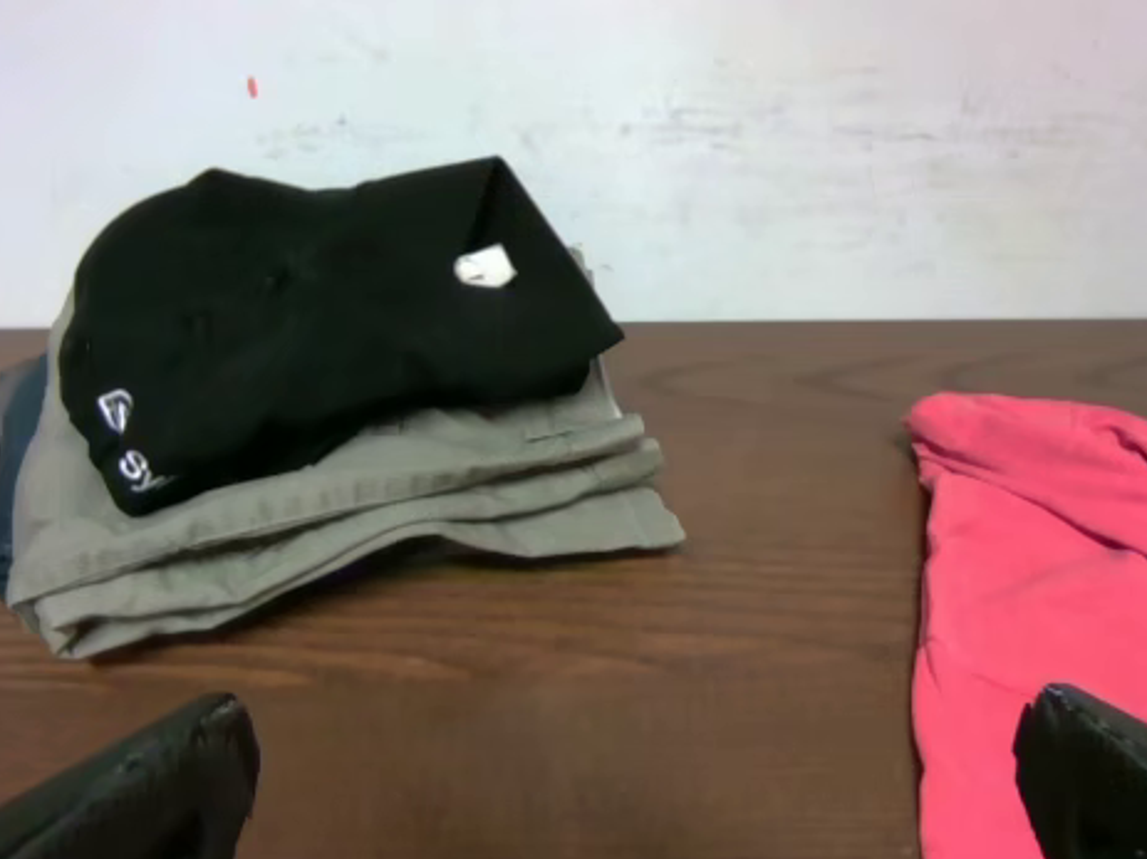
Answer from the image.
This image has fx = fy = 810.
**What's the physical length of the black garment at (278, 318)?
(a) 42.1 cm (b) 22.8 cm**
b

**What's the distance from my viewpoint to the black garment at (278, 318)?
(a) 33.6 cm (b) 56.1 cm**
a

